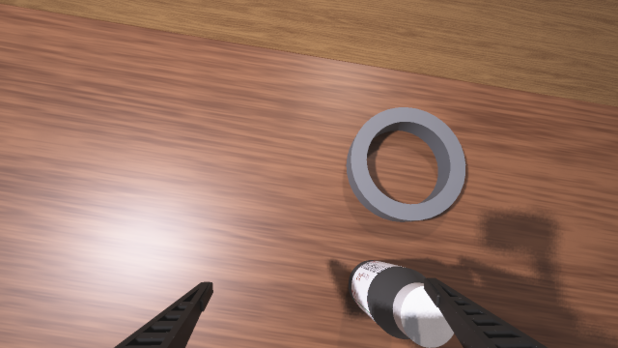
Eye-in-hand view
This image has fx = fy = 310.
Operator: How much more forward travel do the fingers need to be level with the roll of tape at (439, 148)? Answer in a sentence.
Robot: The approach depth from the fingertips to the roll of tape at (439, 148) is about 0.15 m.
